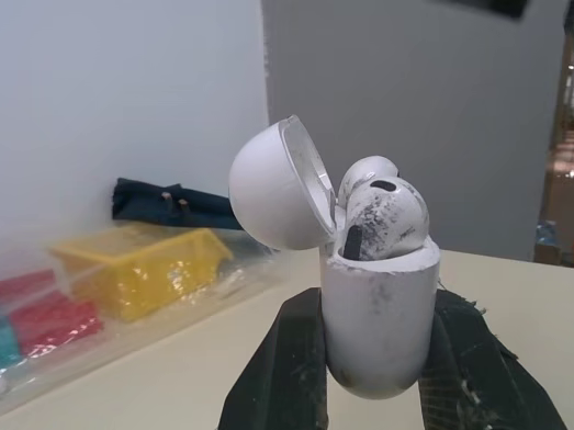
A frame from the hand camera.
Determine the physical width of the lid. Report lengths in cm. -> 1.8 centimeters.
